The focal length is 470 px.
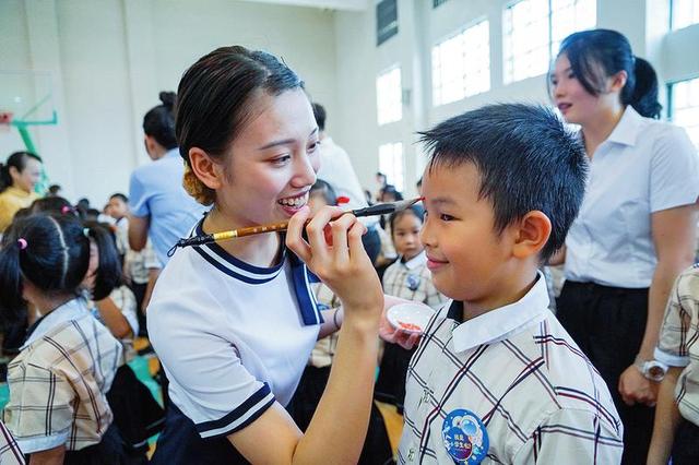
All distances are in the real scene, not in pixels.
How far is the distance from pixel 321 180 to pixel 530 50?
513 cm

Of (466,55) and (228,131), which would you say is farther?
(466,55)

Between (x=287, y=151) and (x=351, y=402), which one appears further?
(x=287, y=151)

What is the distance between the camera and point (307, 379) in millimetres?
1759

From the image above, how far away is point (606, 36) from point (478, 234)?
3.28 feet

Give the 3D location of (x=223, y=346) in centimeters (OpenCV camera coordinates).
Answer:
(-21, 19, 77)

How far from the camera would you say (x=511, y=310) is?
2.53ft

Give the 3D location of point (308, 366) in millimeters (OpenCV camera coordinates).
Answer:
(-159, 518, 1813)

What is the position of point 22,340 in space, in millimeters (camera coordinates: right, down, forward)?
(-1154, 379, 1651)

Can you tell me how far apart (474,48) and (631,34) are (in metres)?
2.97

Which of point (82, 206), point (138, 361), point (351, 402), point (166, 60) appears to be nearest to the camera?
point (351, 402)

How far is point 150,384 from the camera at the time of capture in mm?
3293

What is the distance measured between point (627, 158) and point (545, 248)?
2.41 ft

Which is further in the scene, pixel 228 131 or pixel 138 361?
pixel 138 361

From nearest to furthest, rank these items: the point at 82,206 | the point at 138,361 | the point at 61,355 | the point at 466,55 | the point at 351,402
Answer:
the point at 351,402 → the point at 61,355 → the point at 138,361 → the point at 82,206 → the point at 466,55

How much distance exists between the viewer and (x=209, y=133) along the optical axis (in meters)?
0.83

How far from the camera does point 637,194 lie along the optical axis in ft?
4.33

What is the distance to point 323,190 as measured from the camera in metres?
2.12

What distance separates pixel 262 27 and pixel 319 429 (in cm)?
1097

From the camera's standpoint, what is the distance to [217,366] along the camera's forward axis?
2.46ft

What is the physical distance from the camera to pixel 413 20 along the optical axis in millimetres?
8031

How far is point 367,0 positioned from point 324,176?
327 inches

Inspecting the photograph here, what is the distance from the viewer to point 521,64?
6352mm
